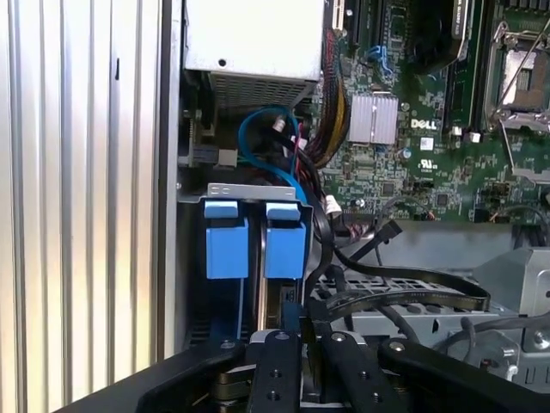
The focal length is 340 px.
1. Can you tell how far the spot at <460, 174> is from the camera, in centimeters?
33.3 centimeters
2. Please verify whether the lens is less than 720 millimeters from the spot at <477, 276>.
yes
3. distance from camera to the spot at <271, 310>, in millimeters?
185 millimeters
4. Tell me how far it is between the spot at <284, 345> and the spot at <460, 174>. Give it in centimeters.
29.9 centimeters
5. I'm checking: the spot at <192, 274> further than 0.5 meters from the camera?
no
